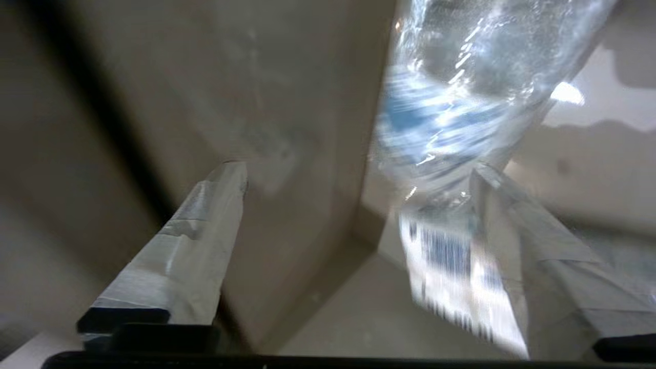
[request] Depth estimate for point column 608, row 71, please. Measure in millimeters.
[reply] 153 millimeters
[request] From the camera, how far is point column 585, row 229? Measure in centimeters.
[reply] 20.8 centimeters
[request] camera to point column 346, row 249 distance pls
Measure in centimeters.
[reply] 34.8 centimeters
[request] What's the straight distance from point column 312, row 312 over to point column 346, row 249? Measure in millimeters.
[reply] 73 millimeters
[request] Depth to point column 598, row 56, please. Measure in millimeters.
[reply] 152 millimeters
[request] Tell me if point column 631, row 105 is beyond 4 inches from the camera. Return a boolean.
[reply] True
